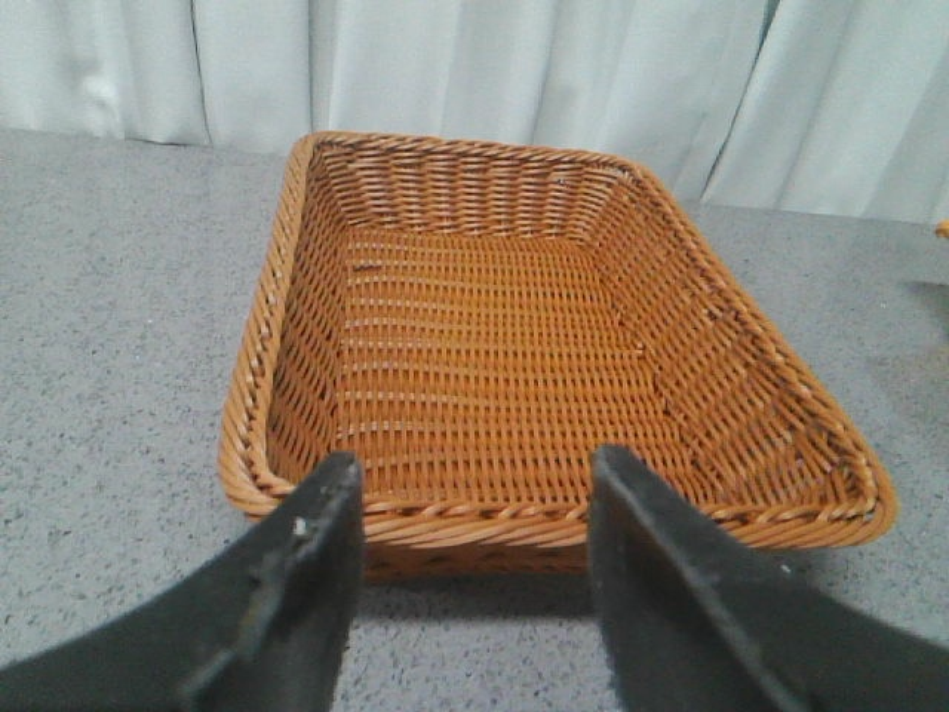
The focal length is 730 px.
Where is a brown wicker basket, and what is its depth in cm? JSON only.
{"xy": [479, 312], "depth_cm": 43.5}
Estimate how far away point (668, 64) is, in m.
0.579
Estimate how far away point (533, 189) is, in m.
0.516
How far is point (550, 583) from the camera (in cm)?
29.7
